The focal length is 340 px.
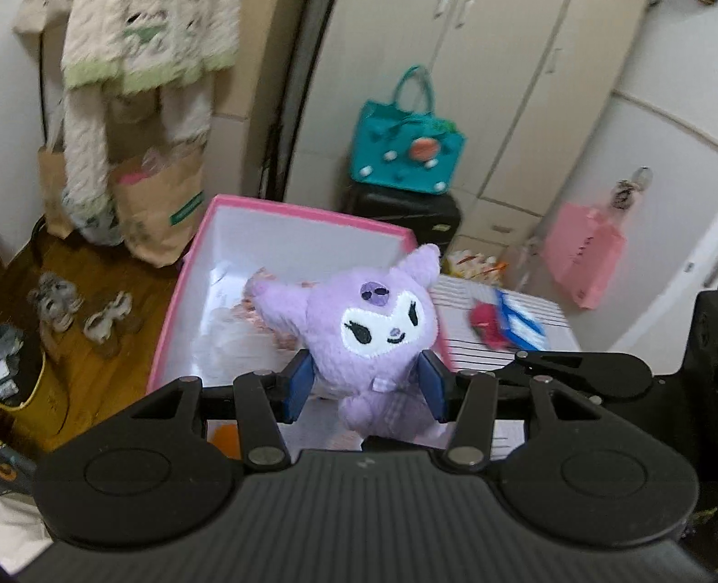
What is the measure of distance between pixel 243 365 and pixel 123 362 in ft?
2.97

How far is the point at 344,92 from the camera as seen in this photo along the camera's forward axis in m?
0.88

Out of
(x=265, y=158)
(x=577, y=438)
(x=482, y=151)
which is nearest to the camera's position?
(x=577, y=438)

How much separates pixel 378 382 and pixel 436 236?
92.3 centimetres

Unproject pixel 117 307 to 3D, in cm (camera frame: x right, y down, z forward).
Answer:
(-79.8, 6.2, 91.8)

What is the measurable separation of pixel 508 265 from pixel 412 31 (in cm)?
98.5

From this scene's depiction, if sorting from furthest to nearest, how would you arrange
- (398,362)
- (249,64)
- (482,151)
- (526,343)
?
(482,151) > (249,64) > (526,343) > (398,362)

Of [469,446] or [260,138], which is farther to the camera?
[260,138]

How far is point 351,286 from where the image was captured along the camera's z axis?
0.549ft

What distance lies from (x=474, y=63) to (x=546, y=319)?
80.5 centimetres

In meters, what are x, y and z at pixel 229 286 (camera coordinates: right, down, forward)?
(-0.144, -0.005, 0.360)

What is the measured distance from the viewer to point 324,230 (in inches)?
13.38

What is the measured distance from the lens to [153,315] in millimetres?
1004

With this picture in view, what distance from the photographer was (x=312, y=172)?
41.90 inches

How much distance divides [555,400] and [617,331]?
103.9cm

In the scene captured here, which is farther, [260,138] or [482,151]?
[260,138]

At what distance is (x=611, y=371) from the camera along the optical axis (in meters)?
0.14

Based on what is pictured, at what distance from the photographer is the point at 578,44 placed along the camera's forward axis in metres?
0.73

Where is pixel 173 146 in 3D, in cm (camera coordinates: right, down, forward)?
(-58.9, -45.2, 89.2)

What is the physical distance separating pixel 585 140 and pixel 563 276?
552 mm

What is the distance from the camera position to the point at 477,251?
4.533 ft

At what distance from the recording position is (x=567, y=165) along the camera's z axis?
1.08m
